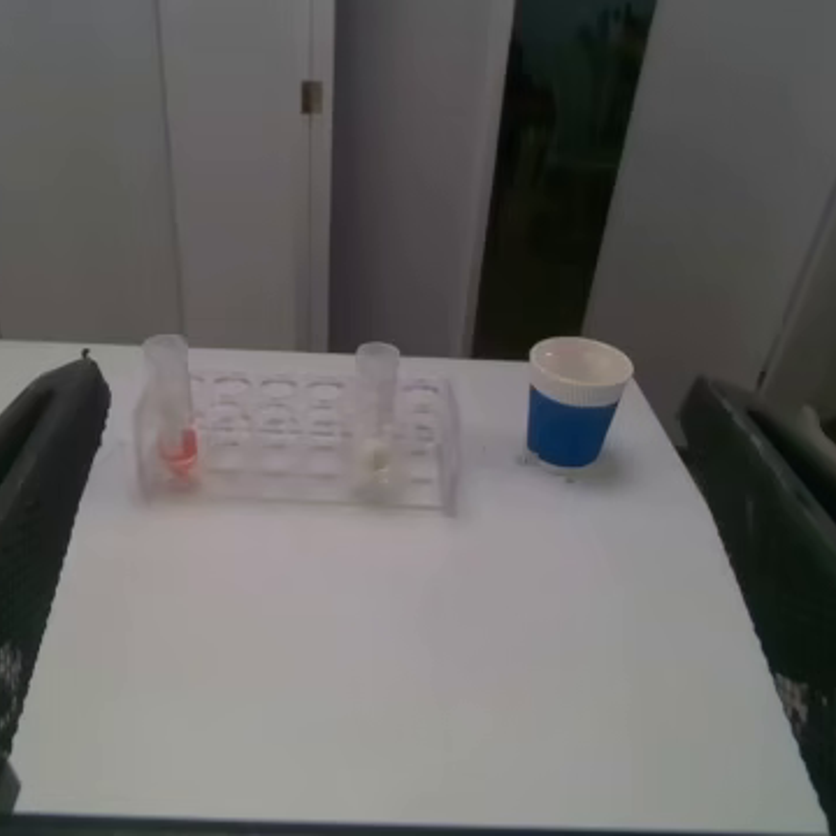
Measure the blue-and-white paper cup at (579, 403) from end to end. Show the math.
Physical size ≈ 10.3 cm
Opposite edges: (577, 468), (582, 338)
Size in the image = sqrt((582 - 577)^2 + (468 - 338)^2) = 130 px
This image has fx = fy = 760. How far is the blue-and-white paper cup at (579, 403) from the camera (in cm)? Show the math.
Depth = focal length * physical size / size in the image = 760 * 10.3 / 130 = 60.2 cm
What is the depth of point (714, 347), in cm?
163.7
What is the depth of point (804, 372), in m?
1.679
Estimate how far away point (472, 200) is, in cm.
122.5
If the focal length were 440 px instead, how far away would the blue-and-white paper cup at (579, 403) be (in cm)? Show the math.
Depth = focal length * physical size / size in the image = 440 * 10.3 / 130 = 34.9 cm
